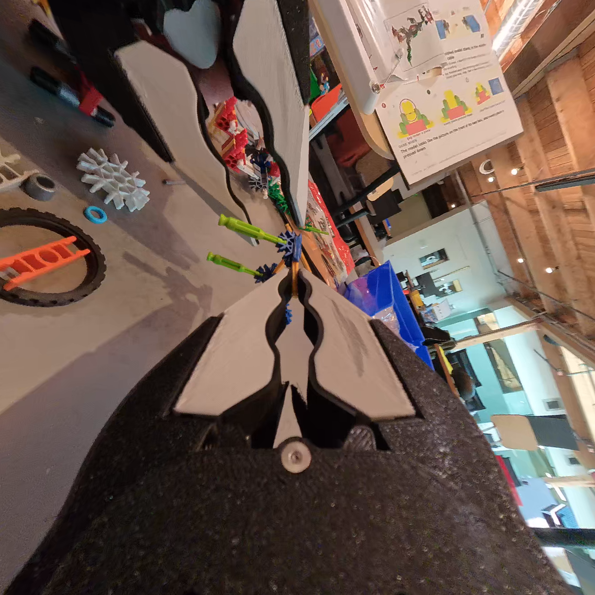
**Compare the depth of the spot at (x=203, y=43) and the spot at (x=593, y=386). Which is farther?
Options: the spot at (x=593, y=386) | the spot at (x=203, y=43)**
the spot at (x=593, y=386)

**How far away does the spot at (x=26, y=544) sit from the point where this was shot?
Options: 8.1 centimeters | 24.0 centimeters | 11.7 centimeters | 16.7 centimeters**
8.1 centimeters

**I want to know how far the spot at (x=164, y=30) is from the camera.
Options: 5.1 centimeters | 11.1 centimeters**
11.1 centimeters

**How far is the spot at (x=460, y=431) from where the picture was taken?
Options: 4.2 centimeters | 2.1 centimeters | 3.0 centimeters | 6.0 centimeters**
6.0 centimeters

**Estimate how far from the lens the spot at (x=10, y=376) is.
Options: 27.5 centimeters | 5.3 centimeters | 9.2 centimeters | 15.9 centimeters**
9.2 centimeters

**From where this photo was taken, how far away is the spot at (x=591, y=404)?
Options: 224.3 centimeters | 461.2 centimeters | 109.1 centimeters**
461.2 centimeters

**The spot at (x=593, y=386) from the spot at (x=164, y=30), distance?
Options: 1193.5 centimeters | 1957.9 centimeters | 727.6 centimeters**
727.6 centimeters

